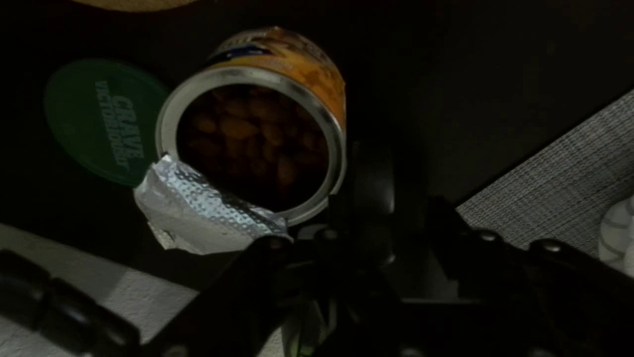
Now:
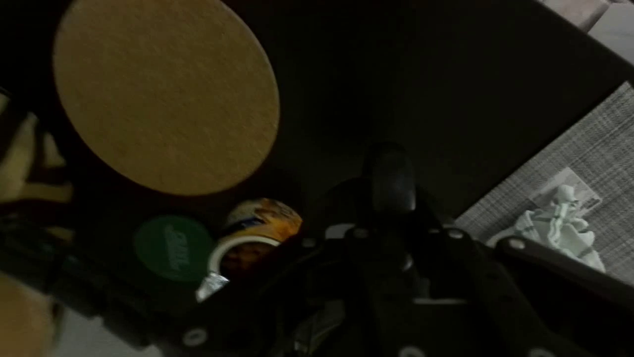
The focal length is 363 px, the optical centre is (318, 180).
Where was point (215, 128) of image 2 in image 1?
out of view
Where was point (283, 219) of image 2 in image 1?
[309, 59]
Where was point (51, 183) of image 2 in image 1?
out of view
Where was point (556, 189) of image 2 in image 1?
out of view
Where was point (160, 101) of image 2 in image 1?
out of view
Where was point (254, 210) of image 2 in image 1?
[253, 38]
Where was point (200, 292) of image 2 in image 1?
[142, 188]
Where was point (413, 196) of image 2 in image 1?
on the gripper
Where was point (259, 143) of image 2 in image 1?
out of view
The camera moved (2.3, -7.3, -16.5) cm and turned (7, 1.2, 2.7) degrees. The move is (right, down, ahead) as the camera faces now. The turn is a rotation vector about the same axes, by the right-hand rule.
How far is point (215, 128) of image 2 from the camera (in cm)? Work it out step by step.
Match in image 1: out of view, so can't triangulate
Estimated depth ≈ 32.2 cm
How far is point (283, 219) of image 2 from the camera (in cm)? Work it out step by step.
Match in image 1: (309, 59)
Lens distortion: small
With the camera's turn undone = (309, 59) rotated by (-7, -1.2, -2.7) degrees = (297, 107)
Shift in y = 107 − 219 = -112 px
Pixels from centre = 107 − 180 = -73 px
Depth = (focal length × move down − pixels from centre × move ahead) ÷ shift = (363 × (-7.3) − (-73) × (-16.5)) ÷ (-112) = (-2649.9 − 1204.5) ÷ (-112) = -3854.4 ÷ (-112) = 34.4 cm
